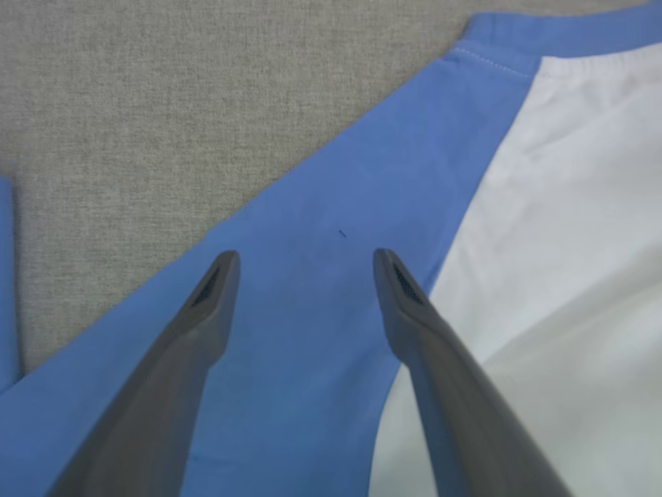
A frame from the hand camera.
distance from the blue sleeve cloth @ (302, 172) to pixel (47, 36) (inches): 4.6
camera depth of the blue sleeve cloth @ (302, 172) (inches): 5.0
nearest to cam (pixel (655, 391)|pixel (259, 151)): pixel (259, 151)
